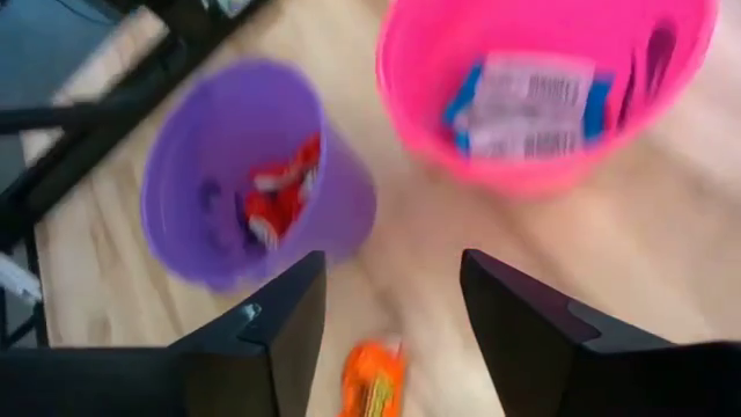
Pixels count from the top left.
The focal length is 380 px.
Q1. Would a sideways shift to the camera's left take the gripper away from or toward the pink cup @ (544, 93)?
Options: toward | away from
A1. away from

Q2. As the camera sees it, on which side, right or left, is the pink cup @ (544, 93) free to be touched without a sideways swipe also catching the purple cup @ (347, 199)?
Options: right | left
A2. right

Q3. Suppose the gripper picks items starting from the bottom of the frame and working up. Which of the pink cup @ (544, 93) or the purple cup @ (347, 199) does it pick first?
Options: the pink cup | the purple cup
A3. the purple cup

